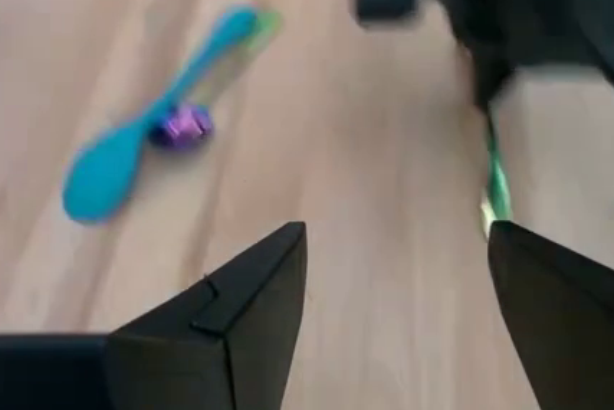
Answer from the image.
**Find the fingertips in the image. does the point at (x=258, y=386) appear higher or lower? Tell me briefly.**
In the image, the point at (x=258, y=386) appears lower than the fingertips.

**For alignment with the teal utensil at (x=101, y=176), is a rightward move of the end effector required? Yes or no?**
no

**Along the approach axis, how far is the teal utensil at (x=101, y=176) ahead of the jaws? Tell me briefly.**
About 12.9 centimeters, forward only.

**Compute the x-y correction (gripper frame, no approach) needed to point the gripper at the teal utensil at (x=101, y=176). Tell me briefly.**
Go 14.2 centimeters left and 3.8 centimeters down.

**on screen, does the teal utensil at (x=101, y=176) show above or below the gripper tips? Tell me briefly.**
In the image, the teal utensil at (x=101, y=176) is above the gripper tips.

